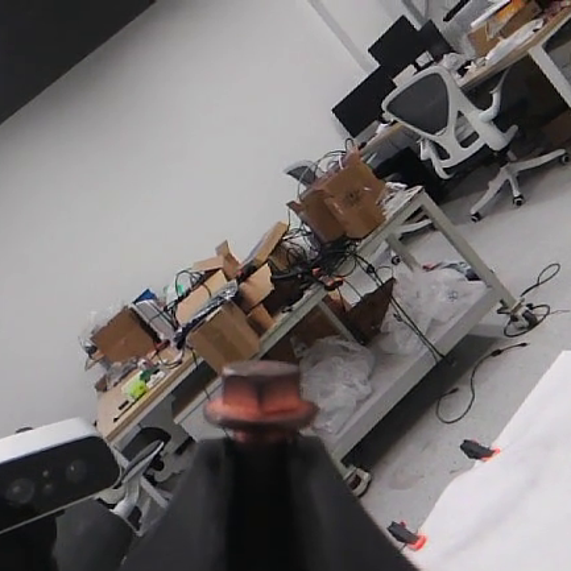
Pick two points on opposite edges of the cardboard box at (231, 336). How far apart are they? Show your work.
Actual size ≈ 21.9 cm
Edges: (205, 359), (248, 322)
Apparent size = √((248 - 205)² + (359 - 322)²) = 57 px
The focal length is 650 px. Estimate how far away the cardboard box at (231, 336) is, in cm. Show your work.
Depth = focal length · actual size / apparent size = 650 · 21.9 / 57 = 249.7 cm
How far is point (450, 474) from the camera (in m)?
2.107
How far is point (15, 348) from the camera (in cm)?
372.6
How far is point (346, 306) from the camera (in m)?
3.242
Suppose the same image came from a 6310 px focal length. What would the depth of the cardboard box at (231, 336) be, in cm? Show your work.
Depth = focal length · actual size / apparent size = 6310 · 21.9 / 57 = 2424.4 cm
